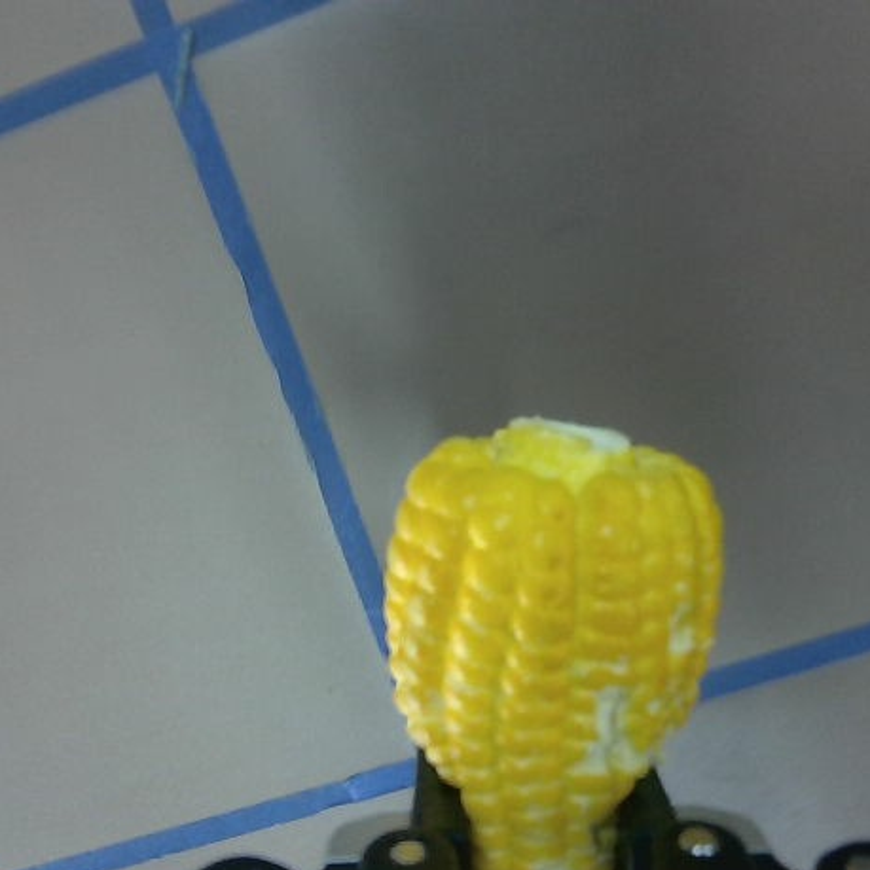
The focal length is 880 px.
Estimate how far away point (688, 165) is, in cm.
21.3
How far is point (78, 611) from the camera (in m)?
0.25
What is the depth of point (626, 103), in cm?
21.0
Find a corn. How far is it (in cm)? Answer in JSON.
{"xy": [556, 560], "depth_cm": 12.9}
